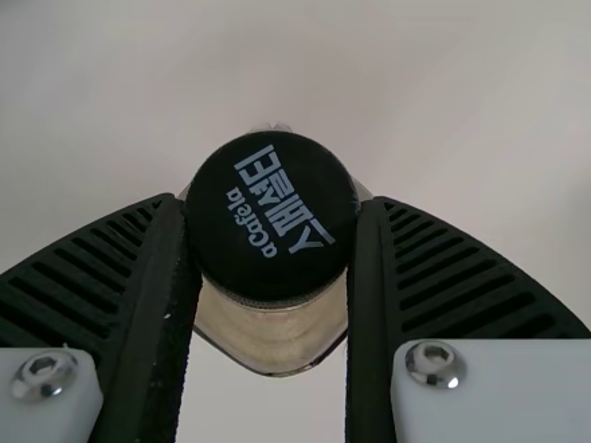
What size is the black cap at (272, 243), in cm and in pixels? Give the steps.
True size ~ 4.1 cm
Endpoints: (272, 130), (272, 305)
Size in pixels = 305 - 130 = 175 px
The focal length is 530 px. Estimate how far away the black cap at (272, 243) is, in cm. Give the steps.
Depth = focal length * true size / size in pixels = 530 * 4.1 / 175 = 12.4 cm
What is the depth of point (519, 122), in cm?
38.8
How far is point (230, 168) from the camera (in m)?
0.12
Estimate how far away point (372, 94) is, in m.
0.38
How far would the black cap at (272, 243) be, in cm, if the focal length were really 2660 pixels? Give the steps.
Depth = focal length * true size / size in pixels = 2660 * 4.1 / 175 = 62.3 cm
